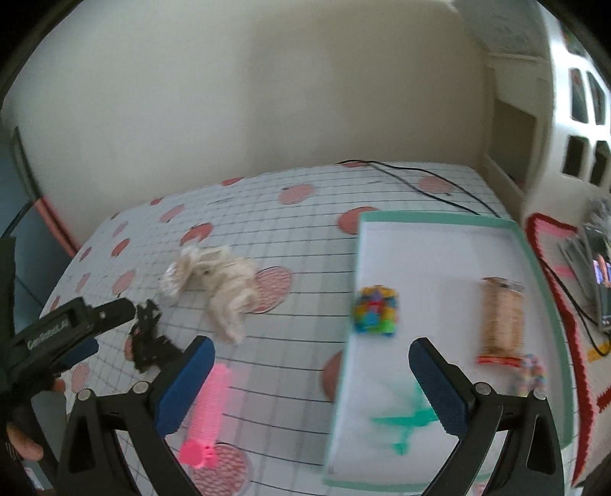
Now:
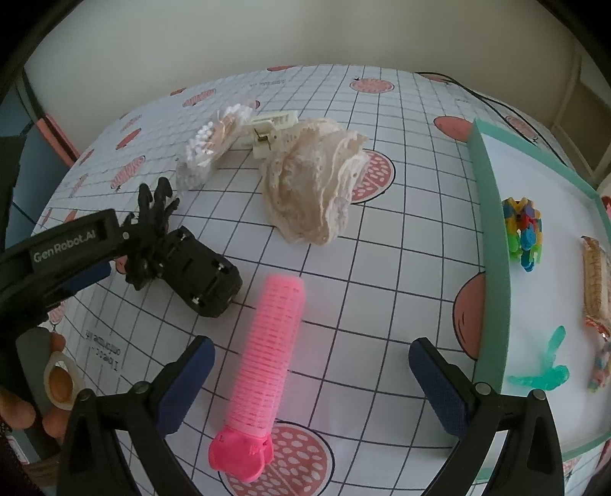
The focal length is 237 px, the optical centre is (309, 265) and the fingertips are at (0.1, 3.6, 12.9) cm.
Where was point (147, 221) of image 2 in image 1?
[144, 329]
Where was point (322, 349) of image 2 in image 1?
[239, 402]
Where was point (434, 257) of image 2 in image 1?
[309, 342]
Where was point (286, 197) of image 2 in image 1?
[216, 318]
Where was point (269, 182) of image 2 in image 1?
[208, 305]
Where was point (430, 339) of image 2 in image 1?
[304, 395]
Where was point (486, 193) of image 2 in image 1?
[353, 285]
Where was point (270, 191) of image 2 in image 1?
[210, 310]
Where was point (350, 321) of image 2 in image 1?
[254, 386]
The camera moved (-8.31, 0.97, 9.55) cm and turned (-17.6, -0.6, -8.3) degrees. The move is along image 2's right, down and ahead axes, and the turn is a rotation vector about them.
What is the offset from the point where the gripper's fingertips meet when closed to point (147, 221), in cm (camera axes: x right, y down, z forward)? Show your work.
Same point in image 1: (144, 329)
Lens distortion: too large to triangulate
Estimated depth ≈ 14.8 cm
Right of the camera ≈ -12.4 cm
Down from the camera ≈ -3.4 cm
From the fingertips = (right, down, depth) - fingertips = (-12.4, -3.4, 14.8) - (0.1, 3.6, 12.9) = (-12.5, -7.0, 1.9) cm
Between the fingers? no
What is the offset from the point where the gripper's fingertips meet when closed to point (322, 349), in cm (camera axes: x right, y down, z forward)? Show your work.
Same point in image 1: (239, 402)
Lens distortion: too large to triangulate
Estimated depth ≈ 12.4 cm
Right of the camera ≈ 0.7 cm
Down from the camera ≈ 4.6 cm
From the fingertips = (right, down, depth) - fingertips = (0.7, 4.6, 12.4) - (0.1, 3.6, 12.9) = (0.6, 1.0, -0.5) cm
Between the fingers? yes
